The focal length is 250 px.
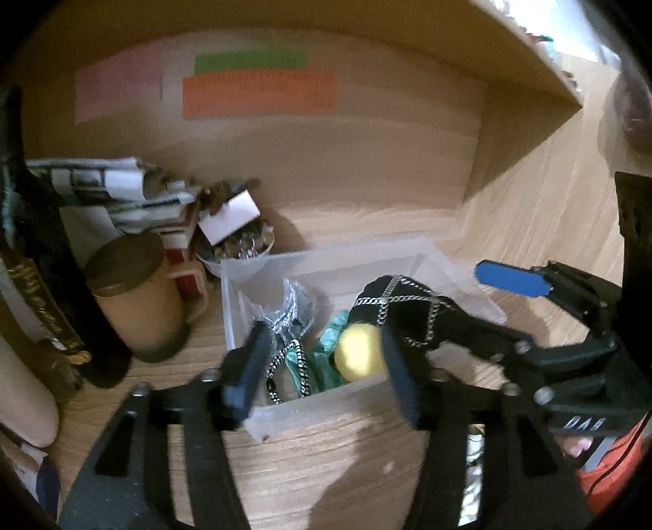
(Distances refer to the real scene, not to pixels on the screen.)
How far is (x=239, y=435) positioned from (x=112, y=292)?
158mm

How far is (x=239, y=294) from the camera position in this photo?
0.765ft

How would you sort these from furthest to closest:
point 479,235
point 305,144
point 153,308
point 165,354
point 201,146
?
point 479,235, point 305,144, point 201,146, point 165,354, point 153,308

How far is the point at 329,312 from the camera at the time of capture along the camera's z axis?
29.4 cm

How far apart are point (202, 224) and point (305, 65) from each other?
24.1 centimetres

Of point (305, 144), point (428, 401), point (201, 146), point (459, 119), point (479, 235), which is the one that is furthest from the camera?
point (479, 235)

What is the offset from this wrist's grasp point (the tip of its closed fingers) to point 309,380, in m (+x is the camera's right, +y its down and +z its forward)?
(-0.013, 0.066, 0.070)

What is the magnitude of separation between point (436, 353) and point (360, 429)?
3.72 inches

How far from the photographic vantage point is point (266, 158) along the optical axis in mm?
315

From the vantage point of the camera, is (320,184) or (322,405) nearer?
(322,405)

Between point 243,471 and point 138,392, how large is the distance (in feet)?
0.476

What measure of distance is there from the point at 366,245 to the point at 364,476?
24.1 centimetres

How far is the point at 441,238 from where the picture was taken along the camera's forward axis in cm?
46.9

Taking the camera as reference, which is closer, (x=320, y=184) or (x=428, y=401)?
(x=428, y=401)

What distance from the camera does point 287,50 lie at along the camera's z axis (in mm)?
229

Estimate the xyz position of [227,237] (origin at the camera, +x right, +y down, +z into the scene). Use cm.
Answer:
(-11.8, -3.2, 28.7)

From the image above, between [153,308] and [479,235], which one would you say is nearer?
[153,308]

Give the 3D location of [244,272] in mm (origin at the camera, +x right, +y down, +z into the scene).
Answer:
(-82, 9, 247)

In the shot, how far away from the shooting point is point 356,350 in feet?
0.531

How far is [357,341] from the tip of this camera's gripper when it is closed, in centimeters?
4.5

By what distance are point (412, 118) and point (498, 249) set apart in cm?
29.2

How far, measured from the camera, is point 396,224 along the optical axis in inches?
17.94

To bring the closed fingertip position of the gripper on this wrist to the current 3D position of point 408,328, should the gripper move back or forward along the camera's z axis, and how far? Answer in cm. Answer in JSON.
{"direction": "forward", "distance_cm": 6.7}

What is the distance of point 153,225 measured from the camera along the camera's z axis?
0.202m

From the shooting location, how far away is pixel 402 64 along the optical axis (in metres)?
0.274

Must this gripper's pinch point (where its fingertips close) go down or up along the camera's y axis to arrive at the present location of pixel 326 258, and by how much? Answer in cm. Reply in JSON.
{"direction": "up", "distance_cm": 4.0}

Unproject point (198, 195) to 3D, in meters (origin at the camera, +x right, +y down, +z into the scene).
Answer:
(-0.152, -0.082, 0.268)
